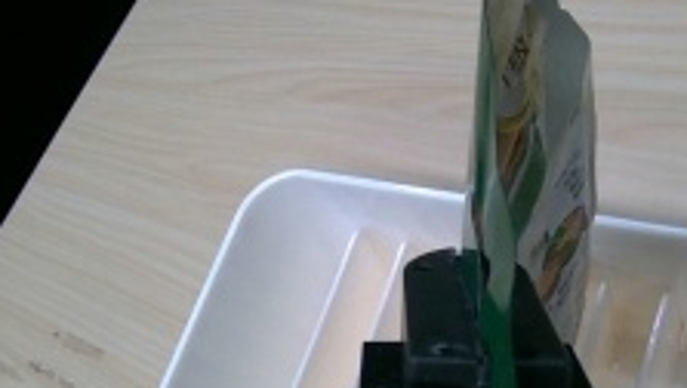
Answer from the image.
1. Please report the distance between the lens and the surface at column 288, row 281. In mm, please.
approx. 294mm
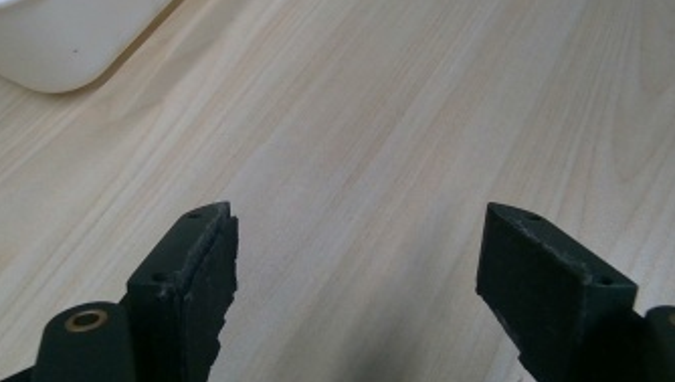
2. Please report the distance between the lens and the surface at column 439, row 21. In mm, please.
approx. 197mm
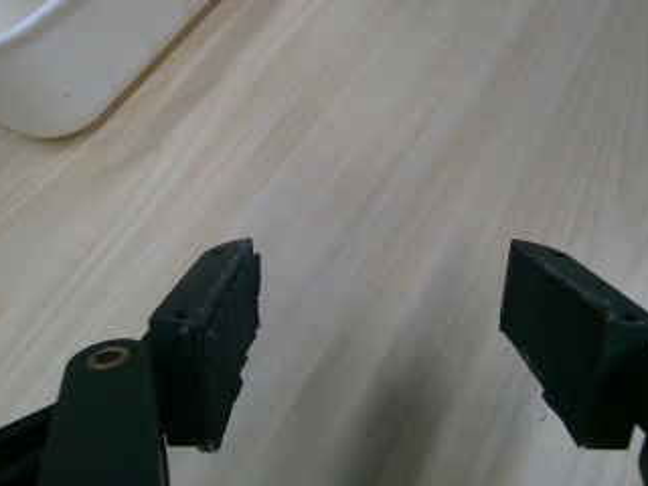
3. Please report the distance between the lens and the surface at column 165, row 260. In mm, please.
approx. 156mm
